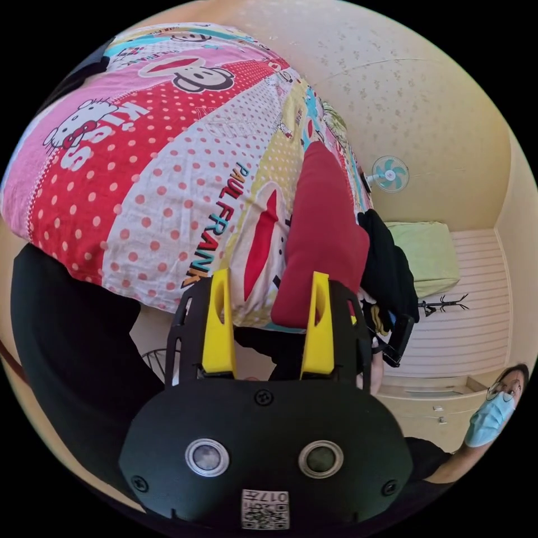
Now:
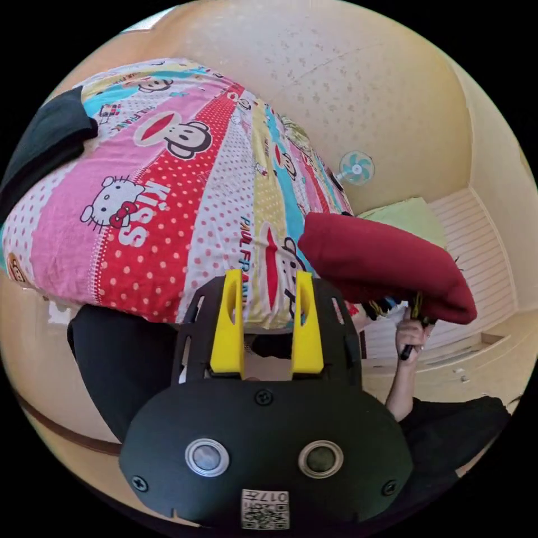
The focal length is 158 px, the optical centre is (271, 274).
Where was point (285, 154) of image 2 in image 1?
[318, 132]
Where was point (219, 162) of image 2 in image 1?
[233, 104]
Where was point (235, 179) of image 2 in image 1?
[246, 125]
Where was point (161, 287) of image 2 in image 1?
[82, 229]
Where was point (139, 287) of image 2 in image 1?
[60, 225]
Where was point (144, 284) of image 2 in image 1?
[65, 222]
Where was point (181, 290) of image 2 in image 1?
[104, 238]
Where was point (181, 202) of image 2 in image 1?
[156, 126]
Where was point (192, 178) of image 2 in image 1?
[186, 108]
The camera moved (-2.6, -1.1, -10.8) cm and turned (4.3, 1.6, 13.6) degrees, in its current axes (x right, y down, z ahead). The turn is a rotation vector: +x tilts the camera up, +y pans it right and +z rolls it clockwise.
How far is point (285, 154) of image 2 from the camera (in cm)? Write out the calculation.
In image 1: (318, 132)
Lens distortion: too large to triangulate
Depth by eye ≈ 68.5 cm
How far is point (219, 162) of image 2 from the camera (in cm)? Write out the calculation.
In image 1: (233, 104)
Lens distortion: too large to triangulate
Depth by eye ≈ 31.5 cm
